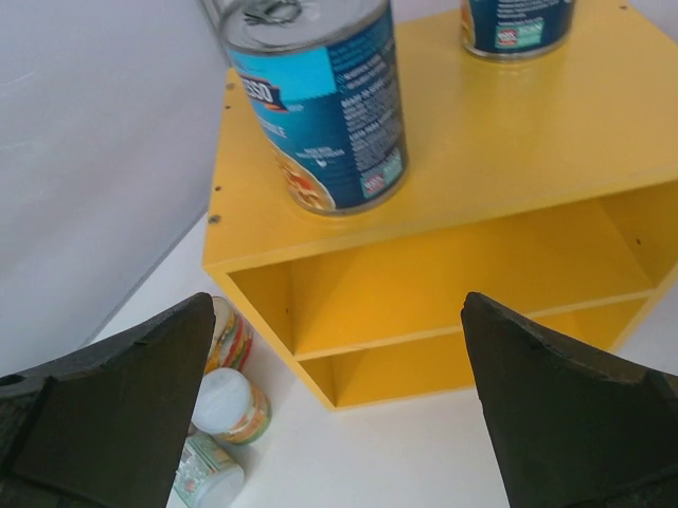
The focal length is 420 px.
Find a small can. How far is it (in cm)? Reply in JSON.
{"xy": [314, 62], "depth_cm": 18.0}
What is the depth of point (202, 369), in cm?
13.8
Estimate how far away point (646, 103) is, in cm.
26.4
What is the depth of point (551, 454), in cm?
8.8
